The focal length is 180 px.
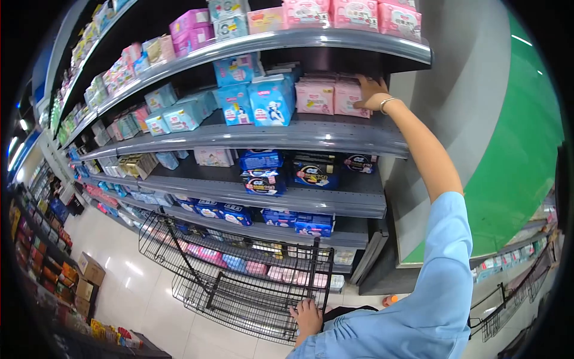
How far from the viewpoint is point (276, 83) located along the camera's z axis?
0.36 meters

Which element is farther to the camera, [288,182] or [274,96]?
[288,182]

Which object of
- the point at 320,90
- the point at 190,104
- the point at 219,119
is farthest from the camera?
the point at 219,119

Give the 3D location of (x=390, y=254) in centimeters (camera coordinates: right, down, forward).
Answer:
(55.6, 37.3, 84.6)

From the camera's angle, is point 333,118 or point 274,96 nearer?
point 274,96

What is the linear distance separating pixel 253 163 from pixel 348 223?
492 mm

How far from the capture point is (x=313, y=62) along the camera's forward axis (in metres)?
1.23

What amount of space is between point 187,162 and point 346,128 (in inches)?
32.51

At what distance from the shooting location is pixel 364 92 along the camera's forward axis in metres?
0.38

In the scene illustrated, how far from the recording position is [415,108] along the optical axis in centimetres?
56.6

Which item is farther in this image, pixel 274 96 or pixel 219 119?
pixel 219 119

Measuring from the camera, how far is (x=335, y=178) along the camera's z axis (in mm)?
586

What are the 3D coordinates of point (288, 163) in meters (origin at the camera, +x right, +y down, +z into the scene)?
(-0.001, -0.077, 0.609)

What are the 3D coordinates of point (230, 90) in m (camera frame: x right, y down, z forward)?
(-0.150, -0.243, 0.401)

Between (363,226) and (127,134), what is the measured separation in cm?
121.6

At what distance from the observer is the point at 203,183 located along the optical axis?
719mm

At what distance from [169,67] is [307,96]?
375mm

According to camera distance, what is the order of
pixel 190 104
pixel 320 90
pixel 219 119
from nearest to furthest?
pixel 320 90
pixel 190 104
pixel 219 119

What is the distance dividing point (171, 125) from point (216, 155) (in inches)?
9.81

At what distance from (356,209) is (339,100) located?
35.4 cm

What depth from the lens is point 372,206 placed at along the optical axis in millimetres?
549

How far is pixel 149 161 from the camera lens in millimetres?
806

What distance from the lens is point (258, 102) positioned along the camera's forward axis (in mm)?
398
